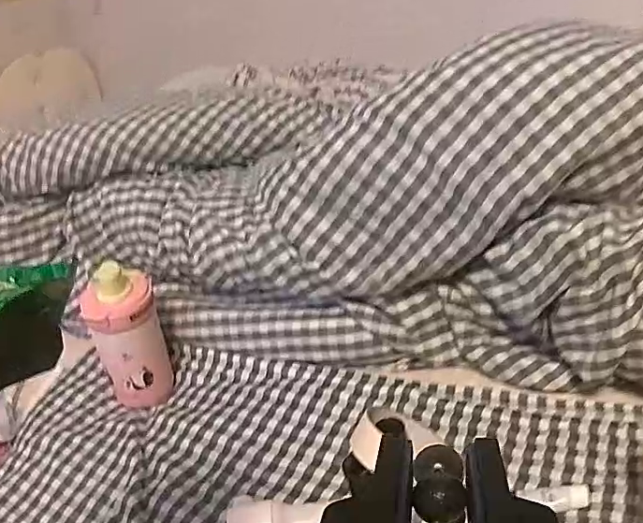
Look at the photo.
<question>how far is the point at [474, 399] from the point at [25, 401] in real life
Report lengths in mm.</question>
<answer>555 millimeters</answer>
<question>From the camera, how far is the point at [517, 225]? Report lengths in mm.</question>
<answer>500 millimeters</answer>
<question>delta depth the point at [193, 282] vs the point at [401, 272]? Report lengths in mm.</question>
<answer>124 millimeters</answer>
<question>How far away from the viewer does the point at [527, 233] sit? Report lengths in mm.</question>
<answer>493 millimeters</answer>
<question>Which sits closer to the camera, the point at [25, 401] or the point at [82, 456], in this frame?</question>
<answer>the point at [82, 456]</answer>
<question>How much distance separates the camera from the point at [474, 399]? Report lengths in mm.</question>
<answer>540 millimeters</answer>
